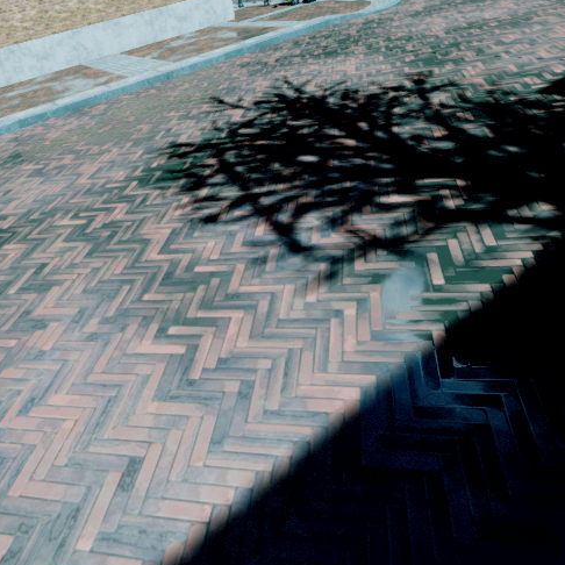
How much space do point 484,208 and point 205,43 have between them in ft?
37.6

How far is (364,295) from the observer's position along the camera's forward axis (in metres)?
2.56

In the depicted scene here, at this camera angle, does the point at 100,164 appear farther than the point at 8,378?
Yes

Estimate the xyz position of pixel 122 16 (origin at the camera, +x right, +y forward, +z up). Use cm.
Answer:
(-535, 1313, 879)

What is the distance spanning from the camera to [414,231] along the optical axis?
3.04 metres

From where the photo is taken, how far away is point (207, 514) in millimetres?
1607

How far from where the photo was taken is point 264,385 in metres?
2.11

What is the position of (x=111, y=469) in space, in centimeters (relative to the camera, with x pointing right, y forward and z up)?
(-89, 185, -98)

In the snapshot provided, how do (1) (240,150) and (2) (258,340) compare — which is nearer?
(2) (258,340)

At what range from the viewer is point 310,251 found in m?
3.04

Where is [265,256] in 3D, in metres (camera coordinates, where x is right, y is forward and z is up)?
(-0.14, 3.09, 0.20)

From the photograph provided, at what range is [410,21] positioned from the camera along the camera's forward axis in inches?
383

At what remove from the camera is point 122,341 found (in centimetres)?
257

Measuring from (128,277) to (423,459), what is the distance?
2.61 metres

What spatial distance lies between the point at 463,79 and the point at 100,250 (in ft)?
18.1

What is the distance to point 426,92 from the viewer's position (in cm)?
556

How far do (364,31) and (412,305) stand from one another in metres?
9.63

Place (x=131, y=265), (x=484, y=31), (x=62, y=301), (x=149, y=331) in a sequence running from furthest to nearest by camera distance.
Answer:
(x=484, y=31), (x=131, y=265), (x=62, y=301), (x=149, y=331)

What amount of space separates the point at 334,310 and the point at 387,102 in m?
4.18

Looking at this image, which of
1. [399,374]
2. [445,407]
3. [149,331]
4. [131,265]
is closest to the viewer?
[445,407]

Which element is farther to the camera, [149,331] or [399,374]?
[149,331]

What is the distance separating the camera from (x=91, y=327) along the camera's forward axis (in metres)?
2.73

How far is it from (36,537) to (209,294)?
67.9 inches
